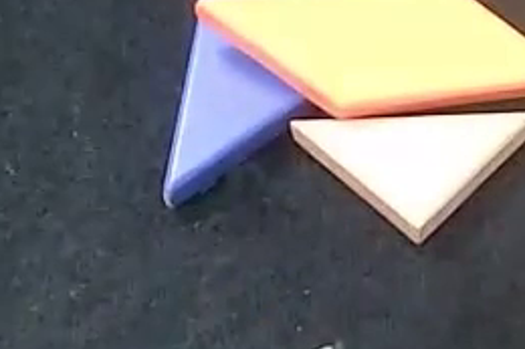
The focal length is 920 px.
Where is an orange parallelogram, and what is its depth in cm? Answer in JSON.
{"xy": [378, 45], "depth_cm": 17.7}
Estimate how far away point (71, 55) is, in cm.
19.6
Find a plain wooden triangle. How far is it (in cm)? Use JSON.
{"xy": [412, 162], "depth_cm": 17.5}
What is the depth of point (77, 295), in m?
0.174
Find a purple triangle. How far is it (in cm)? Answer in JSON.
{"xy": [217, 111], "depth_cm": 17.9}
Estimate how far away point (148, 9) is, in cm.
20.0
